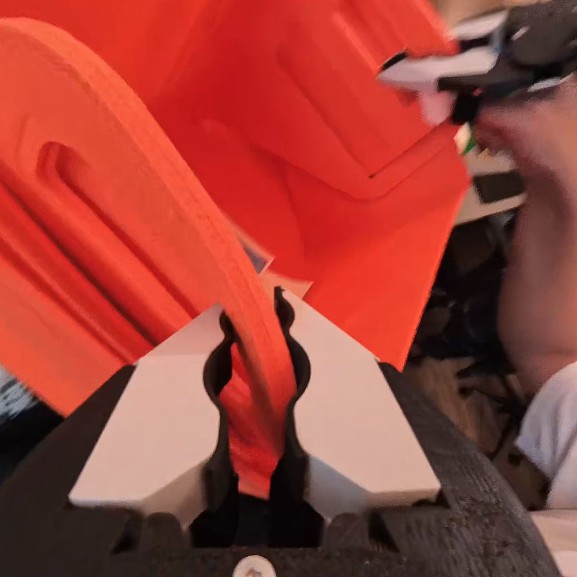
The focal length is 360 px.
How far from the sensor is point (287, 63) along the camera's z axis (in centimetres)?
43.1

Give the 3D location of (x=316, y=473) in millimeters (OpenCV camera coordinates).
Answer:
(5, 36, 67)

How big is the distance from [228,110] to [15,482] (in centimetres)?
50.5

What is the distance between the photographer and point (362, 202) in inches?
19.28

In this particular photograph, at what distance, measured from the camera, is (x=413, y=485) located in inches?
2.52

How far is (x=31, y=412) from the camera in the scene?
379 mm

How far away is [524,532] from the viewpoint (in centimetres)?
5.8

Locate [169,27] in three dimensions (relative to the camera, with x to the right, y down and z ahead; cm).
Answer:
(-10.9, -22.9, 34.7)

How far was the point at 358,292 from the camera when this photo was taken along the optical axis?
0.421 m

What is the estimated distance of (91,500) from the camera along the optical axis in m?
0.057

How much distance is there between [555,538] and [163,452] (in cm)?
48.8

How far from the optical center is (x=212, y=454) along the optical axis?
2.61 inches

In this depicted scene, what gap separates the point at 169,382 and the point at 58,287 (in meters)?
0.112

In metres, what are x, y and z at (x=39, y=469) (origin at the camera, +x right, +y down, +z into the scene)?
(-0.047, 0.034, 0.061)

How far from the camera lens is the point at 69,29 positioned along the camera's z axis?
257 mm
